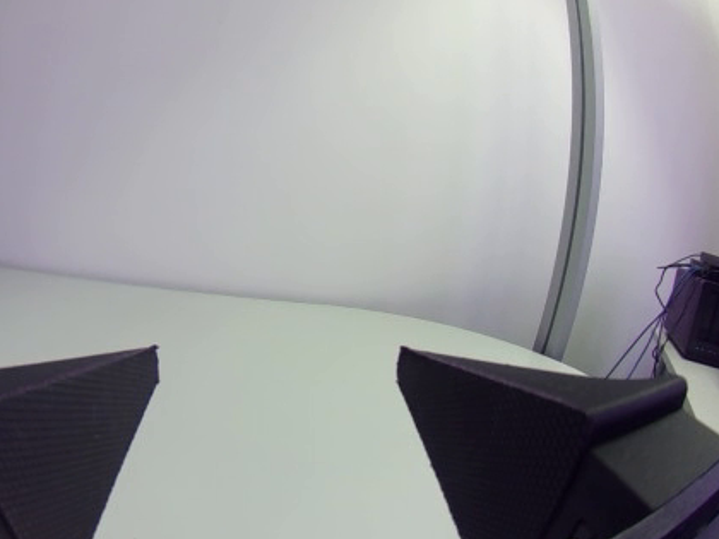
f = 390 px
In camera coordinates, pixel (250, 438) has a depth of 13.5 in.
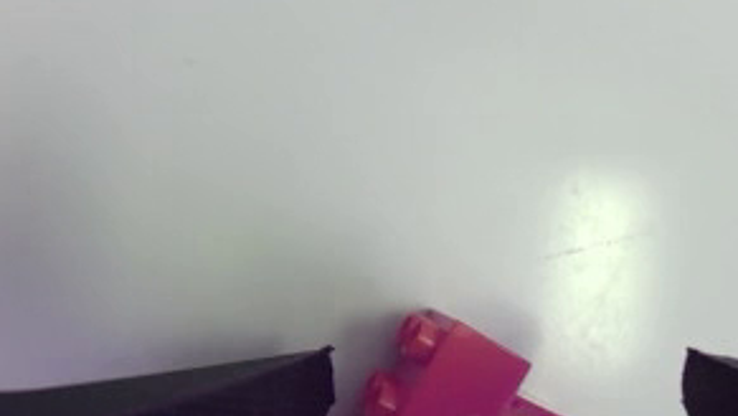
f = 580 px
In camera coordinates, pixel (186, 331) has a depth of 5.4 in.
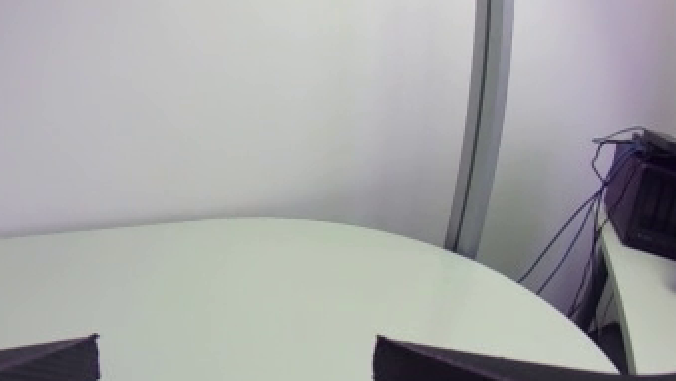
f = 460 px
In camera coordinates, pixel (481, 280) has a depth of 28.6 in.
